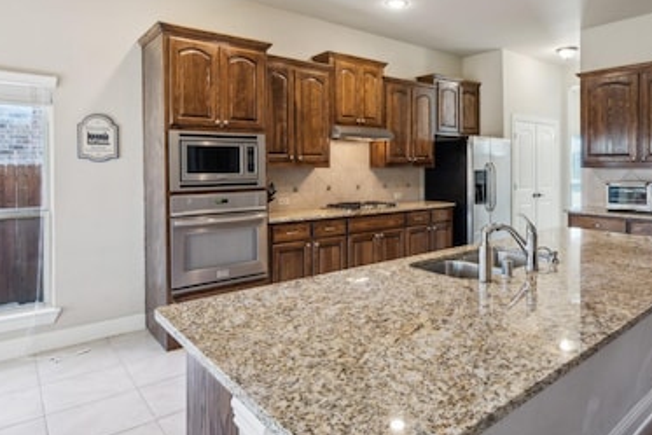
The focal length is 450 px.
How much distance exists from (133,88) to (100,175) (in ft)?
2.37

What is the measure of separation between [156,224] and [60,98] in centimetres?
111

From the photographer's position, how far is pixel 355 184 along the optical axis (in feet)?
16.5

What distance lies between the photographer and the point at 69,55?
354 cm

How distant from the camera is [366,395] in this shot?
0.90 metres

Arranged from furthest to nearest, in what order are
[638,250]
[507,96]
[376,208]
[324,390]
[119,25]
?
[507,96] > [376,208] > [119,25] > [638,250] > [324,390]

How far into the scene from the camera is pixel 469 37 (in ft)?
16.3

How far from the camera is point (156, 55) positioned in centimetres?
350

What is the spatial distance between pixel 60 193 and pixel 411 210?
9.79 feet

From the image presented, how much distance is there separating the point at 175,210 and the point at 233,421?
246cm

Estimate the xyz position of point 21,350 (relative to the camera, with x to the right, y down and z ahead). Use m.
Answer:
(-2.03, 0.88, 3.62)

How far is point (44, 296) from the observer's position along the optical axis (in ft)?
12.1

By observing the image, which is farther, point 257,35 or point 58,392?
point 257,35

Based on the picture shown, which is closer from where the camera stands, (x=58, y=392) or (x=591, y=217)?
(x=58, y=392)

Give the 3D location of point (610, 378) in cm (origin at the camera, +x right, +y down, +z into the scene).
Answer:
(126, 70, 189)

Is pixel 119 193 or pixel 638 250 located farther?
pixel 119 193

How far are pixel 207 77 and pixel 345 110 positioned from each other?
1.47m

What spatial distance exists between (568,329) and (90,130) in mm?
3574

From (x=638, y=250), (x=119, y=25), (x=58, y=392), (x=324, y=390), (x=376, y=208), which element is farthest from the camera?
(x=376, y=208)

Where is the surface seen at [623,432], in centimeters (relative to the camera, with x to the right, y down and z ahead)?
(136, 98, 198)

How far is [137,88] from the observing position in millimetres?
3798

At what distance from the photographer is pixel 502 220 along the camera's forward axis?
506cm

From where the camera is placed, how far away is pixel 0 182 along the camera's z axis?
11.5 feet
